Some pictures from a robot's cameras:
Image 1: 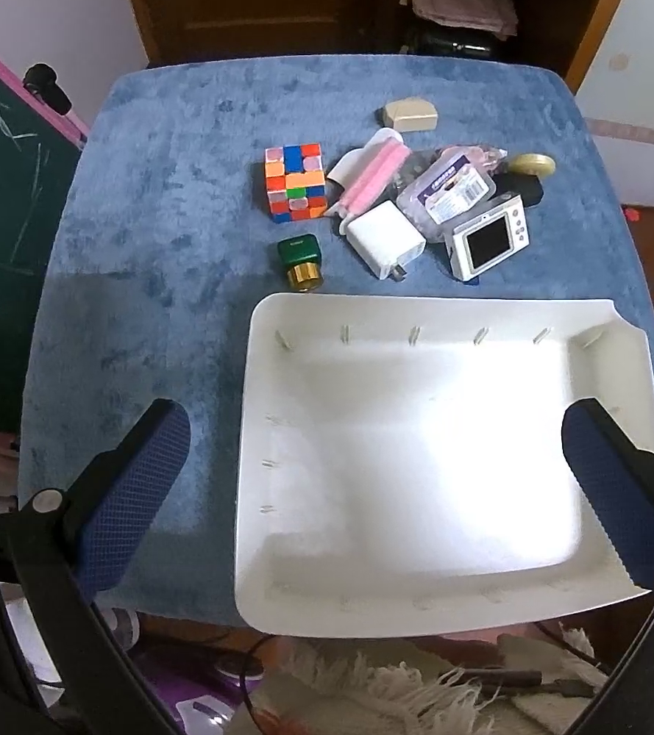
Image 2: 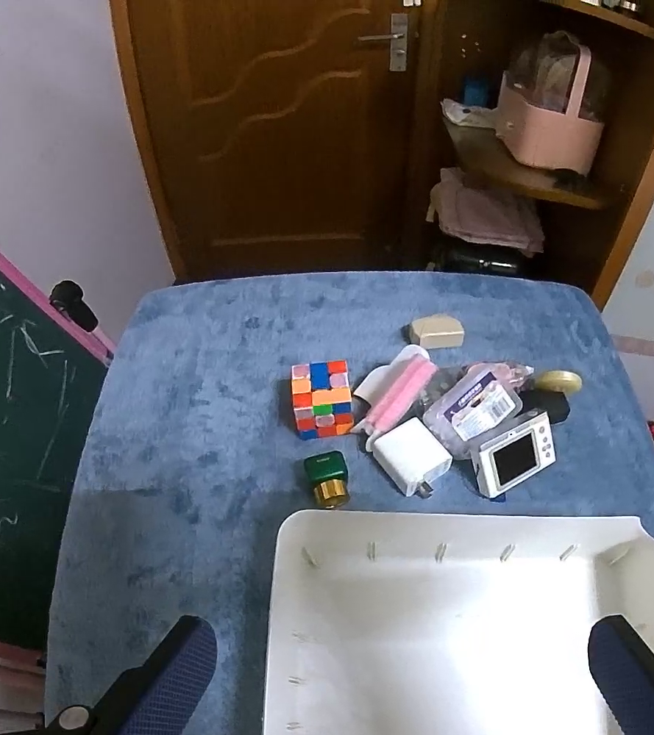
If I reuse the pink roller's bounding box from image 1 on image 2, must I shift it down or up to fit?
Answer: Down.
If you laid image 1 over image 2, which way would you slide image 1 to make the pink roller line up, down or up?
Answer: Down.
